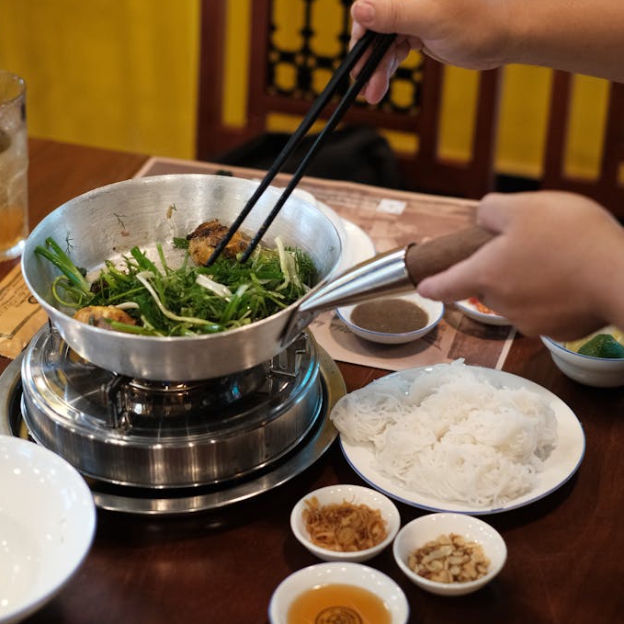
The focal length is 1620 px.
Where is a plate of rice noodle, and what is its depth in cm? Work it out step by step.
Location: (459, 439)
Edges: (335, 426), (584, 449)
Size in pixels = √((584 - 335)² + (449 - 426)²) = 250 px
Actual size ≈ 16.9 cm
Distance from the camera = focal length × actual size / size in pixels = 1620 × 16.9 / 250 = 109.5 cm
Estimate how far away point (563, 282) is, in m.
0.996
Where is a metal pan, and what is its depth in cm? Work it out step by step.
Location: (178, 216)
Edges: (22, 269), (468, 253)
Size in pixels = √((468 - 22)² + (269 - 253)²) = 446 px
Actual size ≈ 31.4 cm
Distance from the camera = focal length × actual size / size in pixels = 1620 × 31.4 / 446 = 114.1 cm
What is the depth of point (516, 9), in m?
1.291
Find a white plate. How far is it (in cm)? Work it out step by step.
Location: (544, 478)
Edges: (352, 466), (584, 439)
Size in pixels = √((584 - 352)² + (466 - 439)²) = 234 px
Actual size ≈ 15.8 cm
Distance from the camera = focal length × actual size / size in pixels = 1620 × 15.8 / 234 = 109.4 cm
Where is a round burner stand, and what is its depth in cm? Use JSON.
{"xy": [192, 493], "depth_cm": 107.9}
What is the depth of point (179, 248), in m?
1.217
